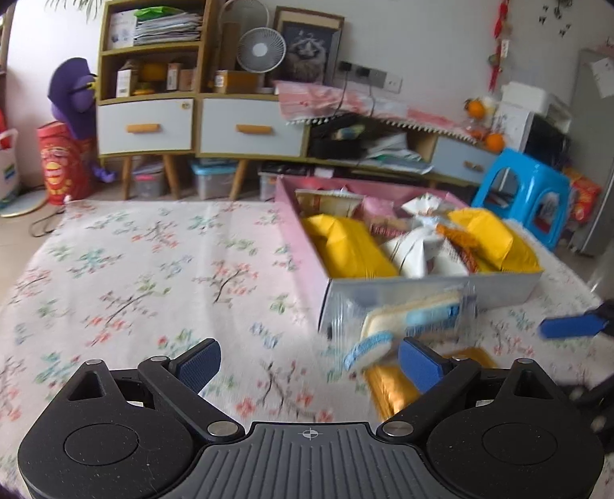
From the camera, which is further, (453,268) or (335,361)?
(453,268)

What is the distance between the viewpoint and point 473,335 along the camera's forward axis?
20.8cm

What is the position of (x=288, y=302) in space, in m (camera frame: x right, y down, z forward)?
(-0.014, 0.041, 0.232)

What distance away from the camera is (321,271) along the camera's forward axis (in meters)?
0.190

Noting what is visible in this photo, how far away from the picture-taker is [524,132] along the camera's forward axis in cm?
109.7

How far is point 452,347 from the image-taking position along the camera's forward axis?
0.195 meters

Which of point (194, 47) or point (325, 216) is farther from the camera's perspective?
point (194, 47)

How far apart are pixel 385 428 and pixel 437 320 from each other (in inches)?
5.81

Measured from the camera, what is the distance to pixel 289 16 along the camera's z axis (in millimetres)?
948

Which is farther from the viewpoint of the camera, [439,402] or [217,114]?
[217,114]

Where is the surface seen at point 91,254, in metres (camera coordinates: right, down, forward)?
(-0.212, 0.001, 0.240)

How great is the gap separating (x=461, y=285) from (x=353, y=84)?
123.4 cm

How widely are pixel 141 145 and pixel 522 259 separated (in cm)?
110.0

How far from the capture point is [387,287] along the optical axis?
18.8cm

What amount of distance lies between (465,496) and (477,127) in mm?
1649

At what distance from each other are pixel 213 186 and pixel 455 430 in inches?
45.35

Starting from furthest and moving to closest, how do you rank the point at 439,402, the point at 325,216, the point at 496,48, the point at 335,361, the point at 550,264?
the point at 496,48, the point at 550,264, the point at 325,216, the point at 335,361, the point at 439,402

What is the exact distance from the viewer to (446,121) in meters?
1.127

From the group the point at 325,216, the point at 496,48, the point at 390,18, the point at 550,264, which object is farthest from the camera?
the point at 496,48

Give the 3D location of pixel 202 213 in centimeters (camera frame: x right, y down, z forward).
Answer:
(-12.1, -4.3, 33.1)

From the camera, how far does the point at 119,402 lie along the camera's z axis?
6.1 centimetres

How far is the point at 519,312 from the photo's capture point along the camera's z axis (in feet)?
0.834

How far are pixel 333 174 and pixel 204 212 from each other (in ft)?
2.878
